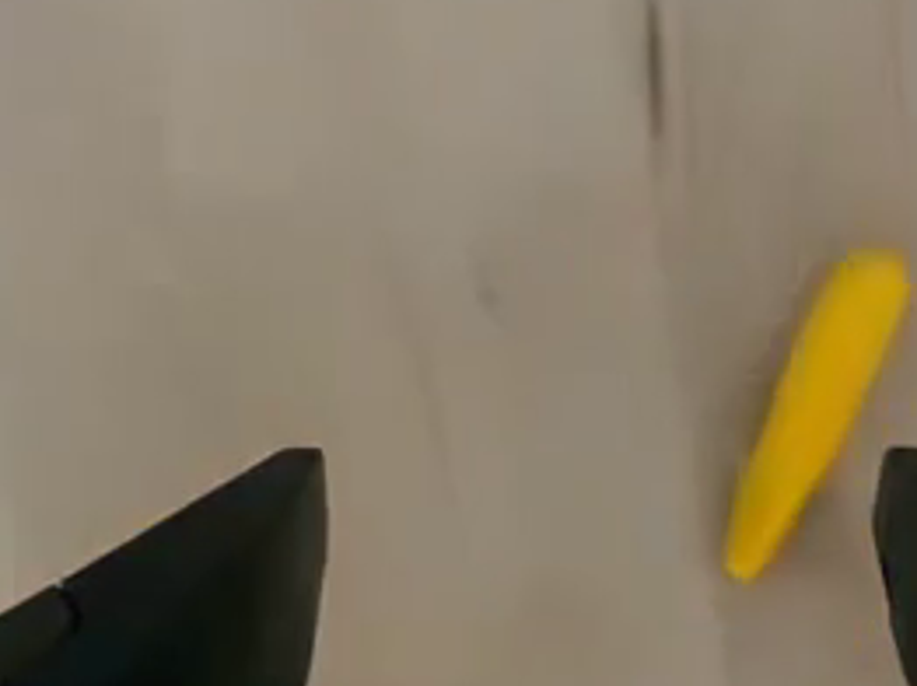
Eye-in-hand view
the yellow banana physical width ... 0.017 metres
the yellow banana longest visible dimension ... 0.068 metres
distance camera to the yellow banana ... 0.208 metres
